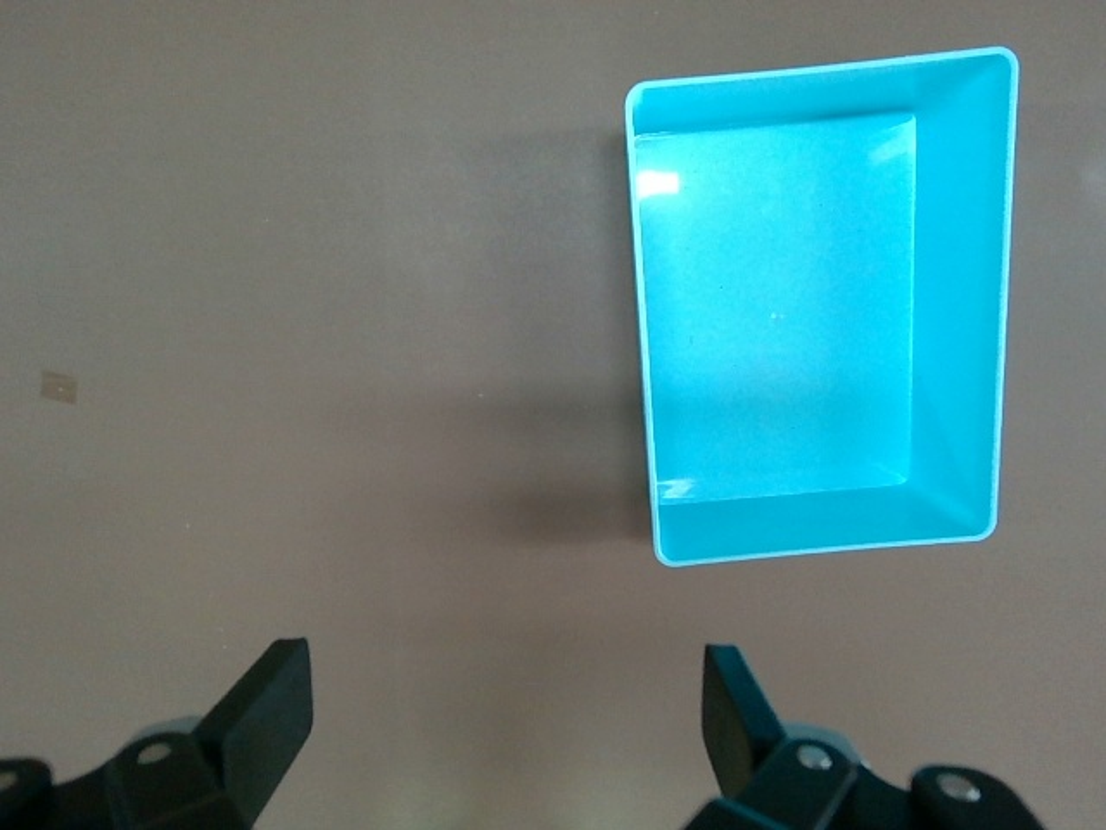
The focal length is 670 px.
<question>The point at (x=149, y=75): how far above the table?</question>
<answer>0.0 cm</answer>
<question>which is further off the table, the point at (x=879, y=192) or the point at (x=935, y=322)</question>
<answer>the point at (x=935, y=322)</answer>
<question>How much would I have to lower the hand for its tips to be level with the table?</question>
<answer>39.1 cm</answer>
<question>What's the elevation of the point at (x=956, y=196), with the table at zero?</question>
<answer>4.6 cm</answer>
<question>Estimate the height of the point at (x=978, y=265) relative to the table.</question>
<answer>7.2 cm</answer>
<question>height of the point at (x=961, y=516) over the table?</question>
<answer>8.4 cm</answer>
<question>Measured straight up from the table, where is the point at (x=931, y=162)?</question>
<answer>1.9 cm</answer>
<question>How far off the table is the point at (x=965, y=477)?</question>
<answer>8.0 cm</answer>
